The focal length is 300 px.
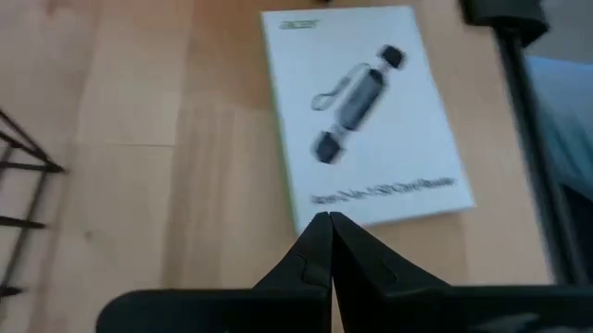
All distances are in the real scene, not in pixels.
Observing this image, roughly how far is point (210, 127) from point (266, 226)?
0.183ft

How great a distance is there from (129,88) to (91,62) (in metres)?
0.025

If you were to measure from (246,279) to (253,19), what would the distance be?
0.455 ft

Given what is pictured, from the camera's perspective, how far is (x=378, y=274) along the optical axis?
6.3cm

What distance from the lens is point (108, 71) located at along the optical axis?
0.493 ft

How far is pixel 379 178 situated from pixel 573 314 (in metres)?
0.098

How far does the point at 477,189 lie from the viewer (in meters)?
0.153

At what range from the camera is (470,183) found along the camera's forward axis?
15.4 centimetres

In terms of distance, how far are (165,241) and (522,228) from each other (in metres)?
0.171

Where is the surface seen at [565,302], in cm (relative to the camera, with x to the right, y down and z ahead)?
(3.1, 1.6, 3.5)

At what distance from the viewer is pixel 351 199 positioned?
12.8 centimetres

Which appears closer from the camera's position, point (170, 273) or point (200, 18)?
point (170, 273)

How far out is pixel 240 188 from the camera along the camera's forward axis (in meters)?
0.140

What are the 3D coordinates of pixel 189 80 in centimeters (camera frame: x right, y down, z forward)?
(-5.6, -4.6, 15.4)

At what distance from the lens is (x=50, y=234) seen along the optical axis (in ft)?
0.410

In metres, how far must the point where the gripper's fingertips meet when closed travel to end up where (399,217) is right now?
0.039

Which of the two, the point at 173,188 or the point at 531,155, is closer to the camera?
the point at 173,188

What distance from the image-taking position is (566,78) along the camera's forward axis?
0.465 m

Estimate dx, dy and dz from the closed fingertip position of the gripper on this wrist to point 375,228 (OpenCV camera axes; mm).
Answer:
(26, 9, 31)

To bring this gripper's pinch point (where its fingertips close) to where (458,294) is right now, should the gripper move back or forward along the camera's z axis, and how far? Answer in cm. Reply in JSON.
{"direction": "back", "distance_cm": 7.5}

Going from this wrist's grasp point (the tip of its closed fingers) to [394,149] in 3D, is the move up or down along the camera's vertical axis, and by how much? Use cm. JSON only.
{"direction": "up", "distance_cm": 2.8}

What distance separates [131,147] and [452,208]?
5.90 inches

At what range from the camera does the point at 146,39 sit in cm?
15.8

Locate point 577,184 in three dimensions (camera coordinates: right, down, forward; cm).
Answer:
(44.5, 2.4, 47.4)

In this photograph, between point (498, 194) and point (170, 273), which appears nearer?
point (170, 273)
